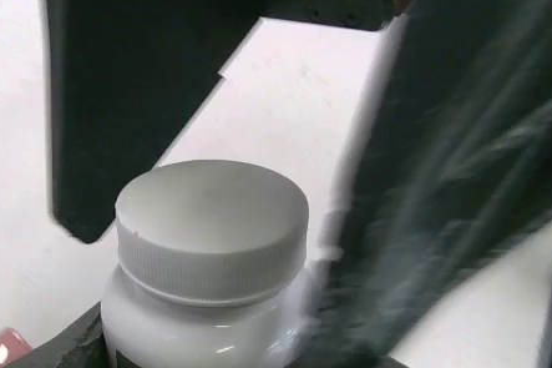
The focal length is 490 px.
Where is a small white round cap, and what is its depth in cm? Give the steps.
Location: (209, 230)
Opposite edges: (117, 232), (305, 232)
Size in the image = 305 − 117 = 188 px
Real size ≈ 3.5 cm
Depth = focal length × real size ÷ size in the image = 490 × 3.5 ÷ 188 = 9.1 cm
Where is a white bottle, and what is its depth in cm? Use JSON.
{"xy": [207, 291], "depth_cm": 8.5}
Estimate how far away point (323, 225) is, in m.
0.364
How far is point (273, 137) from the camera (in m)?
0.410
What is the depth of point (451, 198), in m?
0.061
